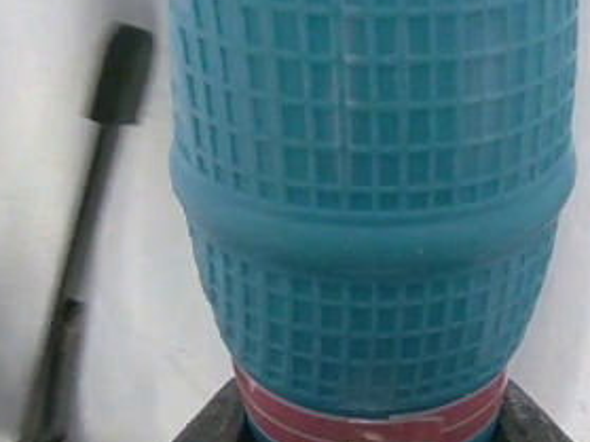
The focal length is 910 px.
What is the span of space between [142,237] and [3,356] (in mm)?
57

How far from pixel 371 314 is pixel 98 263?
0.496 ft

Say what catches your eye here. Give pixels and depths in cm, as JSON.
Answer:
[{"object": "cyan-blue microphone", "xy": [373, 161], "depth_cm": 8.5}]

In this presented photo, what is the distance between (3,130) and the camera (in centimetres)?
22.9

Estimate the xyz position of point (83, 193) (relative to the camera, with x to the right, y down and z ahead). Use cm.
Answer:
(-5.0, -0.6, 22.4)

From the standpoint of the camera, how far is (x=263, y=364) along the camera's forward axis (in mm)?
104

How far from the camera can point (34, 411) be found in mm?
223

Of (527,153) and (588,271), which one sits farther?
(588,271)

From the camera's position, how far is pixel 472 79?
0.270 ft

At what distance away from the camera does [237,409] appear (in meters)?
0.12

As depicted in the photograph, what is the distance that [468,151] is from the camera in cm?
8.5

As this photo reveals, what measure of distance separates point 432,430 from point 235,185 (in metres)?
0.04

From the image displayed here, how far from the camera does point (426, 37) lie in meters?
0.08

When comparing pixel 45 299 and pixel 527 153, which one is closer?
pixel 527 153

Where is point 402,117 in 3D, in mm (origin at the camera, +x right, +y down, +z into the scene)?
(10, -9, 83)

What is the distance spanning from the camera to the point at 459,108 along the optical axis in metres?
0.08

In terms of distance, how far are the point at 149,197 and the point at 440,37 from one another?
0.499 ft

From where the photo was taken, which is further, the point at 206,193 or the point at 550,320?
the point at 550,320
